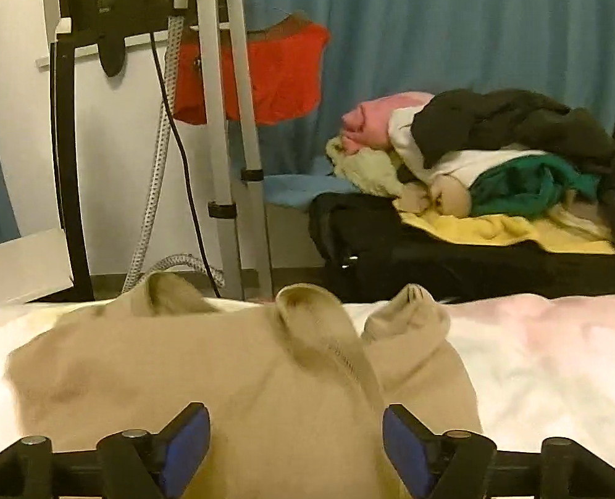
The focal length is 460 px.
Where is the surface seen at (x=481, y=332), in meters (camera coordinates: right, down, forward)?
(0.122, 0.056, 0.302)

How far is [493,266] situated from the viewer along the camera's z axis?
2.506 ft

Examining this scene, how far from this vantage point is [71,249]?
847mm

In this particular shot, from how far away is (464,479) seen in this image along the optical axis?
0.252 ft

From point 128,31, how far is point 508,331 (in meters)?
1.308

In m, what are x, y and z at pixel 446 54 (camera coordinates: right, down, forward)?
(0.375, -0.540, 1.133)

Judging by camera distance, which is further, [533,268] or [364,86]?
[364,86]

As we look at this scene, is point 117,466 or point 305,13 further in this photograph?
point 305,13

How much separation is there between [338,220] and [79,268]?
0.545 metres

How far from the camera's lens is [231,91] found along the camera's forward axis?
2.815 feet

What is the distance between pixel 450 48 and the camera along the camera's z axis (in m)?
1.123

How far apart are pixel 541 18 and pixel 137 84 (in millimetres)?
1180

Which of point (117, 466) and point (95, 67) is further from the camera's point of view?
point (95, 67)

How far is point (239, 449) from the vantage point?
15.1cm

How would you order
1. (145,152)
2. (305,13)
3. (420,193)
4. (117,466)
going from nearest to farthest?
(117,466) → (420,193) → (305,13) → (145,152)

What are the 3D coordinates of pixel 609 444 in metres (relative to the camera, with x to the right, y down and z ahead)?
(0.178, 0.107, 0.207)

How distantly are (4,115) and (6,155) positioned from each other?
5.71 inches

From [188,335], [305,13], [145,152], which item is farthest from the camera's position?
[145,152]

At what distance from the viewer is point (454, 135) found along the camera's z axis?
2.724 feet

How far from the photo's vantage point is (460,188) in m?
0.841

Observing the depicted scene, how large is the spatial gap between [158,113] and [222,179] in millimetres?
641

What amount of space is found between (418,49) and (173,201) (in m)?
0.848

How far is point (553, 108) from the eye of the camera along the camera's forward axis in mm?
841
